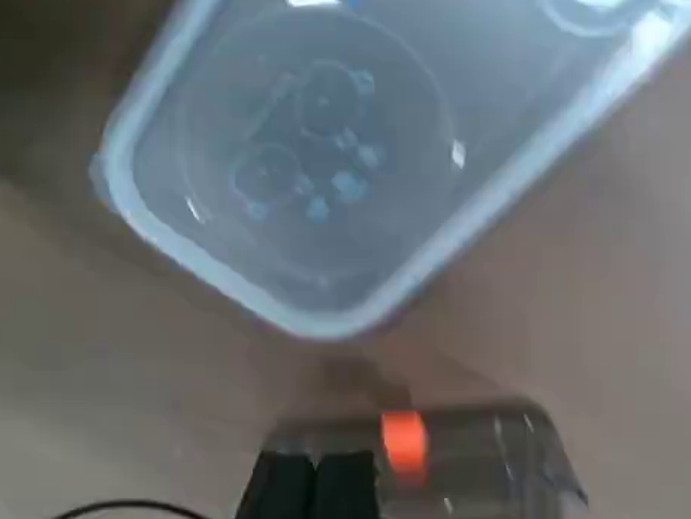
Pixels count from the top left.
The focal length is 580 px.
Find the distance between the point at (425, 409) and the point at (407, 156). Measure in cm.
11.5cm
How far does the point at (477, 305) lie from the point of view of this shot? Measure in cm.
22.1cm
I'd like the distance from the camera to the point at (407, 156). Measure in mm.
192mm
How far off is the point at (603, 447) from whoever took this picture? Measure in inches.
10.1in
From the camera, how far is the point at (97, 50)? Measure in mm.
181mm
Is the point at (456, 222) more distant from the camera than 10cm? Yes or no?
yes
